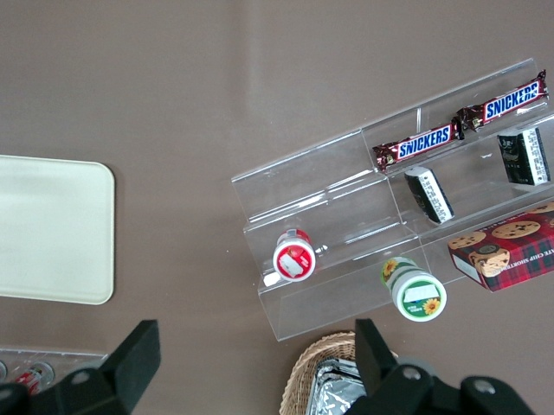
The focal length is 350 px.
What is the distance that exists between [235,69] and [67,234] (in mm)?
404

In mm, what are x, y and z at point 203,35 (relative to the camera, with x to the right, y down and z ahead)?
(-121, -264, 534)

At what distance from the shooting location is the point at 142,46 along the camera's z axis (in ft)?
1.781

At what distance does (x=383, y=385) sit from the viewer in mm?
96

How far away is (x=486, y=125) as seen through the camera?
0.489m

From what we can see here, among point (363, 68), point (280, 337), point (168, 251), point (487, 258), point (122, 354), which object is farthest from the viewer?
point (168, 251)

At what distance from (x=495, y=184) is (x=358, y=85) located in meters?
0.266

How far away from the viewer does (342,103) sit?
0.541 metres

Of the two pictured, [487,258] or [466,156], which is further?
[466,156]

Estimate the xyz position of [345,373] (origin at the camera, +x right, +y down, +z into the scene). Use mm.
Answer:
(98, 262, 535)

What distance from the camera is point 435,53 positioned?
1.726ft

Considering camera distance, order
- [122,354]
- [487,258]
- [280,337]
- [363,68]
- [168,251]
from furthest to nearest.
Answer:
1. [168,251]
2. [363,68]
3. [280,337]
4. [487,258]
5. [122,354]

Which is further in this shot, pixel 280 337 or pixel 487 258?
pixel 280 337

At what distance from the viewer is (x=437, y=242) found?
1.540 feet

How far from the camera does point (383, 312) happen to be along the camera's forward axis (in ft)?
1.933

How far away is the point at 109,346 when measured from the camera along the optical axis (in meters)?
0.651

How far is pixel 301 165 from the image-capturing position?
21.84 inches

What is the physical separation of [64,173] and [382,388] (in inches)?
25.05

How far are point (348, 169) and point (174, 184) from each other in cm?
28.9

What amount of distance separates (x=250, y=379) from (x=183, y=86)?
0.517m

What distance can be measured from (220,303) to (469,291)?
0.419 meters

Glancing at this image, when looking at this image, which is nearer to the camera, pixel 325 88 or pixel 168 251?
pixel 325 88

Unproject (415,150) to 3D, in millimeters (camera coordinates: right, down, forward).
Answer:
(183, -75, 475)
